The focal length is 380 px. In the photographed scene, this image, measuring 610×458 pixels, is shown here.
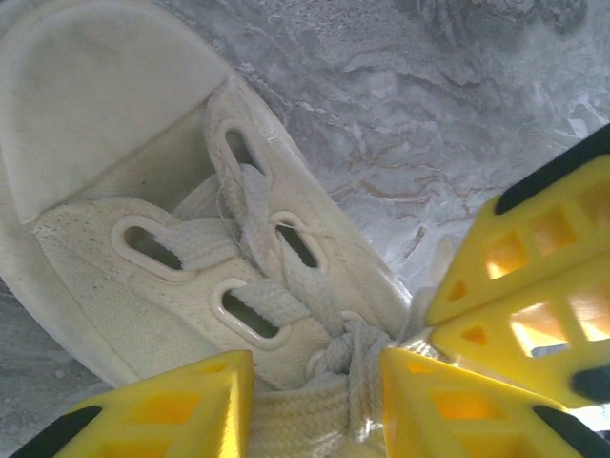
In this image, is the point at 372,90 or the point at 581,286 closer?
the point at 581,286

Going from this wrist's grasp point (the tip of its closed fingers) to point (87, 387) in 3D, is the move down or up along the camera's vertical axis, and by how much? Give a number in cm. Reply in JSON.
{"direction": "down", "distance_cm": 2.1}

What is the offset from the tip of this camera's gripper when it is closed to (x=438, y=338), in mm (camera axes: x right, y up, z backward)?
(32, 7, -3)

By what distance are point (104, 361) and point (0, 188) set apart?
5.0cm

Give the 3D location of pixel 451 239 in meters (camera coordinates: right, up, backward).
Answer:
(0.088, -0.006, -0.233)

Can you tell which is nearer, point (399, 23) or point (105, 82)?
point (105, 82)

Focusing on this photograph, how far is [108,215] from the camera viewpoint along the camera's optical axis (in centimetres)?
9.5

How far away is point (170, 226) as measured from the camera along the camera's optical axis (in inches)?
3.93

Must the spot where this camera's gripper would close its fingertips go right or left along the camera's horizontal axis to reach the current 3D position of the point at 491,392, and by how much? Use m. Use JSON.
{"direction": "right", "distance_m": 0.032}

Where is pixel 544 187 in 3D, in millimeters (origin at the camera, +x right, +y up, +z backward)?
(55, 10, -86)

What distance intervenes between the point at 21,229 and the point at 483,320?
0.113m

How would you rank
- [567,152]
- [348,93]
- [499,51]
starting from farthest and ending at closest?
[499,51] → [348,93] → [567,152]

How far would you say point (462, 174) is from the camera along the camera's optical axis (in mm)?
244

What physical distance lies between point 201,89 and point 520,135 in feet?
0.863

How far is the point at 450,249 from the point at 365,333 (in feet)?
0.499

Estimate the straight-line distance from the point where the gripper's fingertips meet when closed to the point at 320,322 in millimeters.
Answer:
15

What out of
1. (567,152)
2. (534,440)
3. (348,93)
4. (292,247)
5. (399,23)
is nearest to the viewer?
(534,440)

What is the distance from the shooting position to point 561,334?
3.07 inches

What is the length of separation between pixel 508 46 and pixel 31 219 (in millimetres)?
324

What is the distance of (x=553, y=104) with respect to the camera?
0.313 metres

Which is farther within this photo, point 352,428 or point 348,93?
point 348,93

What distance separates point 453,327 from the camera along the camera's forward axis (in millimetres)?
94

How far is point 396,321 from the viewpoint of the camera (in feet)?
0.369

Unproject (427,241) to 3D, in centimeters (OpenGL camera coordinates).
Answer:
(7.0, -0.7, -22.3)

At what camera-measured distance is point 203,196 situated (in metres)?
0.106

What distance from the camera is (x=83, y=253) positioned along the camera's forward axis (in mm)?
94
